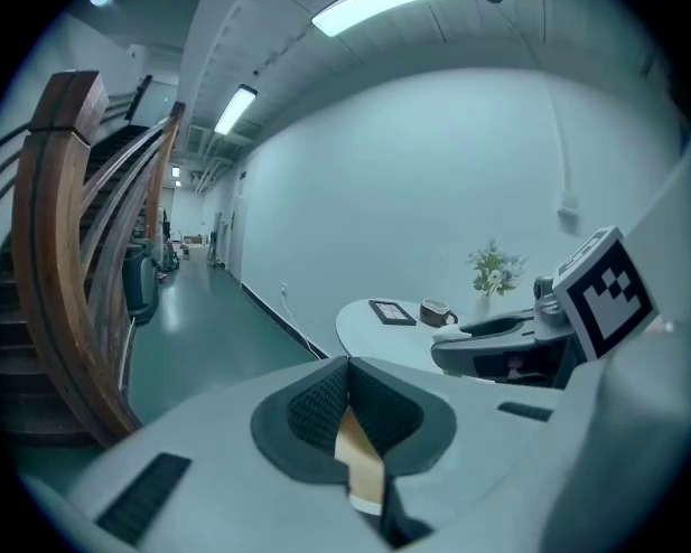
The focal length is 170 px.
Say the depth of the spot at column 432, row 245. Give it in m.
0.739

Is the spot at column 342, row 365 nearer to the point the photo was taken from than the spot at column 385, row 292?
yep

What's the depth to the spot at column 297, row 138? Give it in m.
1.394

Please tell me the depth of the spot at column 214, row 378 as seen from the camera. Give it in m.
0.809

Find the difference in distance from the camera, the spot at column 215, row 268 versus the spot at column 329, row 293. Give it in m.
1.670

